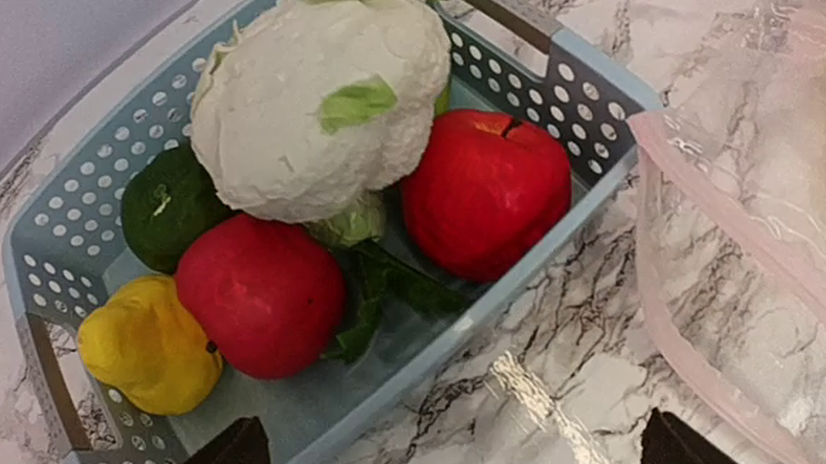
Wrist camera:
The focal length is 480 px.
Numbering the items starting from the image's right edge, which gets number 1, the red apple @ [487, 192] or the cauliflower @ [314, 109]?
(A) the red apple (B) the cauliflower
A
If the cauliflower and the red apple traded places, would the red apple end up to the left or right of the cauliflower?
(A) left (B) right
A
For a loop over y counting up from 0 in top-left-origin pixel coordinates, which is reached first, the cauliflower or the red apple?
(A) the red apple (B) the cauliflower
B
